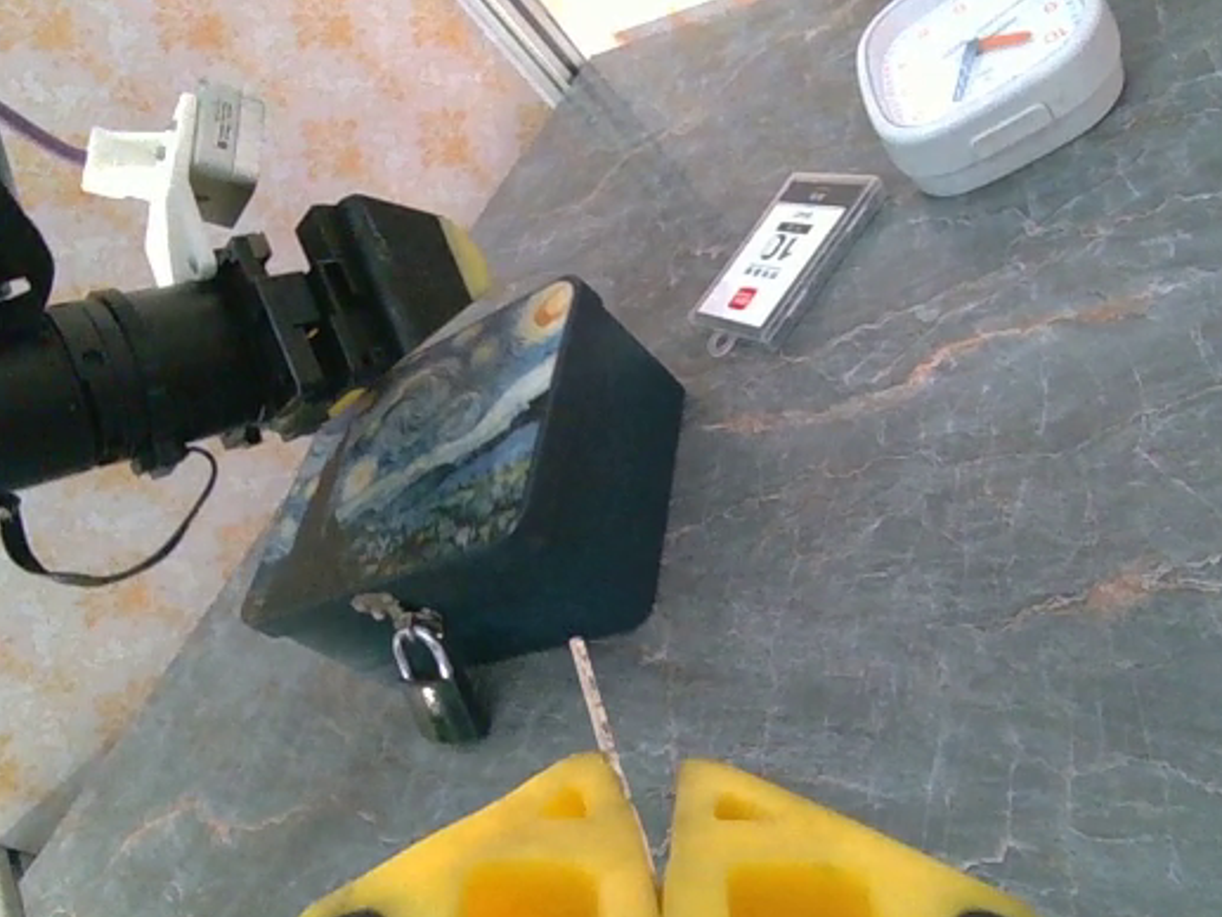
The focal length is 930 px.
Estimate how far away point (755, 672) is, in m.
0.304
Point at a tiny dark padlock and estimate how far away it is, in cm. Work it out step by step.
Pixel: (450, 712)
Edge pixels: (406, 626), (464, 742)
Size in the image = √((464 − 406)² + (742 − 626)²) = 130 px
Physical size ≈ 5.2 cm
Distance = focal length × physical size / size in the image = 930 × 5.2 / 130 = 37.2 cm
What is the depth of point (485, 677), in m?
0.390
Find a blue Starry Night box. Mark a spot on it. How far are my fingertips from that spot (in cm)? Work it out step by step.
Where the fingertips would meet: pixel (670, 810), depth ≈ 9.3 cm
Blue Starry Night box: pixel (492, 492), depth ≈ 32.0 cm
Ahead = object depth − fingertip depth = 32.0 − 9.3 = 22.7 cm
Right of the fingertips ≈ -6.1 cm
Down from the fingertips ≈ -2.5 cm
Straight-line distance = √(ahead² + right² + down²) = √(22.7² + (-6.1)² + (-2.5)²) = 23.6 cm
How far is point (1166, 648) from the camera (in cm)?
23.0
